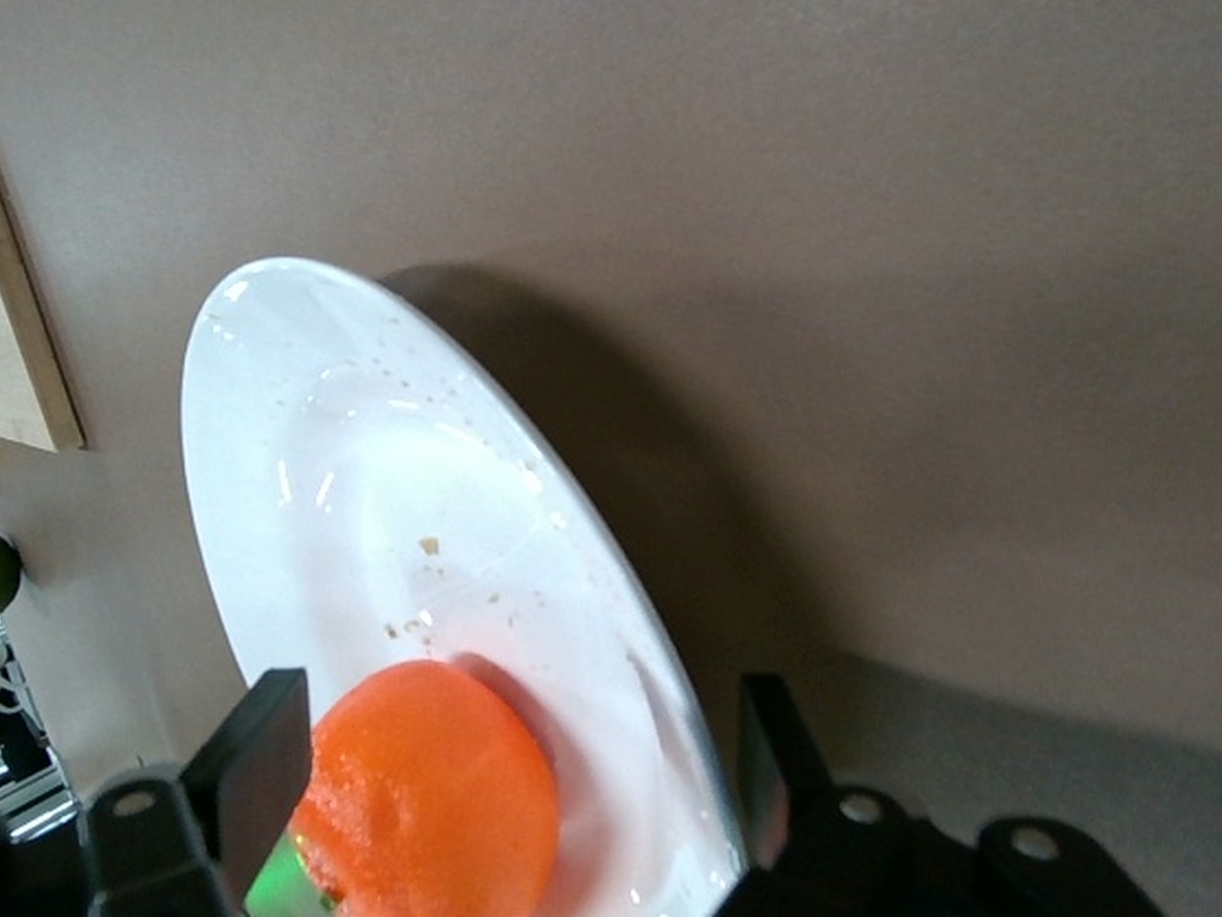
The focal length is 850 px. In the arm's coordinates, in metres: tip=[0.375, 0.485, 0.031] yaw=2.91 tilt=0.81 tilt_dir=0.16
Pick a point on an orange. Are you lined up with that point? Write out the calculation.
Orange: pixel (427, 816)
Going straight down, the gripper lands at: (658, 610)
Offset right in the picture ≈ -0.029 m
Offset up in the picture ≈ -0.048 m
Picture right, in the arm's axes = (cos(yaw), sin(yaw)) = (cos(2.91), sin(2.91)) = (-0.973, 0.230)
Picture up, in the arm's axes = (-sin(yaw), cos(yaw)) = (-0.230, -0.973)
Move = offset right × picture right + offset up × picture up = -0.029 × (-0.973, 0.230) + (-0.048) × (-0.230, -0.973) = (0.039, 0.040) m
Goal = tip + move = (0.375, 0.485) + (0.039, 0.040) = (0.414, 0.525) m
Length of the move = √(0.039² + 0.040²) = 0.056 m
Lined up (within 0.02 m)? 0.056 ≥ 0.02, so no
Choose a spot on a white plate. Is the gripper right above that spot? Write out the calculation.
White plate: pixel (387, 515)
Going straight down, the gripper lands at: (658, 610)
Offset right in the picture ≈ -0.098 m
Offset up in the picture ≈ -0.014 m (as if seen from straight overhead; perspective puts the point's pixel above the landing spot)
Picture right, in the arm's axes = (cos(yaw), sin(yaw)) = (cos(2.91), sin(2.91)) = (-0.973, 0.230)
Picture up, in the arm's axes = (-sin(yaw), cos(yaw)) = (-0.230, -0.973)
Move = offset right × picture right + offset up × picture up = -0.098 × (-0.973, 0.230) + (-0.014) × (-0.230, -0.973) = (0.099, -0.009) m
Goal = tip + move = (0.375, 0.485) + (0.099, -0.009) = (0.474, 0.476) m
Length of the move = √(0.099² + (-0.009)²) = 0.099 m
Lined up (within 0.02 m)? 0.099 ≥ 0.02, so no
